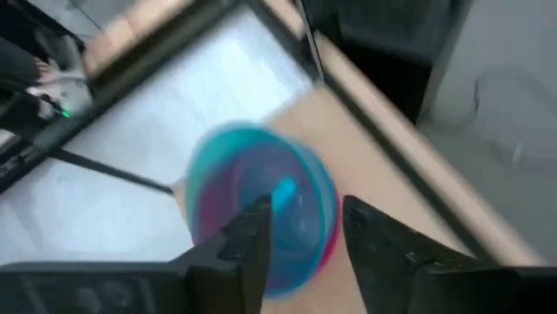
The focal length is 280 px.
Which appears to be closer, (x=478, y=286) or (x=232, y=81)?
(x=478, y=286)

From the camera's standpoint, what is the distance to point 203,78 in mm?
409

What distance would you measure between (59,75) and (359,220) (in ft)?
1.869

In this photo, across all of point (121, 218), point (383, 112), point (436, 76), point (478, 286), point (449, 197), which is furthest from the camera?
point (436, 76)

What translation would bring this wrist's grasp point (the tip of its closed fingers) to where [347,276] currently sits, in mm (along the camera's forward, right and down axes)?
(116, 43, 75)

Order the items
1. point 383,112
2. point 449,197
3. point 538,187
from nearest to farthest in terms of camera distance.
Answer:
point 449,197 → point 383,112 → point 538,187

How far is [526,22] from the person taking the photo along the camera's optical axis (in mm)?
1100

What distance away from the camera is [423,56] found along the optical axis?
604mm

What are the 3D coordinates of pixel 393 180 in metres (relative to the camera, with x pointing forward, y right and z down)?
(0.234, 0.094, 0.019)

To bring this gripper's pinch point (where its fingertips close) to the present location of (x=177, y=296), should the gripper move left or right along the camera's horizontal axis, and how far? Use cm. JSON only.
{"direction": "left", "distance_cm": 2.3}

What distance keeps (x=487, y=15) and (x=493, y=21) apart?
3.9 cm

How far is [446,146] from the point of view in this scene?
1.061 m

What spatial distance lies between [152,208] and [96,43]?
1.144 feet

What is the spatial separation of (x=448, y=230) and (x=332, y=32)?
268mm

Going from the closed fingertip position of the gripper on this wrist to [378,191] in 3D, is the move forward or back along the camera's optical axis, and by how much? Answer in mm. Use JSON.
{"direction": "forward", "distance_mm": 126}

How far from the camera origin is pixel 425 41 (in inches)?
23.91

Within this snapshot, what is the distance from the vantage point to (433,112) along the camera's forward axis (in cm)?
111.5

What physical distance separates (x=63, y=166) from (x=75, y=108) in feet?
0.315

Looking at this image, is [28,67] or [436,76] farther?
[436,76]

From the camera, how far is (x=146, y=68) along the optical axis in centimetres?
44.0

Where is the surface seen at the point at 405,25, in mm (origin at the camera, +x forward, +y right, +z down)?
(633, 281, -298)

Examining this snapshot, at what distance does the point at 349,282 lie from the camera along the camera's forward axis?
224mm

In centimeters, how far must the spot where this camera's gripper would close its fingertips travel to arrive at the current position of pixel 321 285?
14.9

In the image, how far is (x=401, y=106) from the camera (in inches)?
33.10

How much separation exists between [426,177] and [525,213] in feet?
3.190

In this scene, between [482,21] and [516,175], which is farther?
[482,21]

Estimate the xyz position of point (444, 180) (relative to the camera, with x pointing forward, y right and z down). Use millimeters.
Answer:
(244, 142, 19)
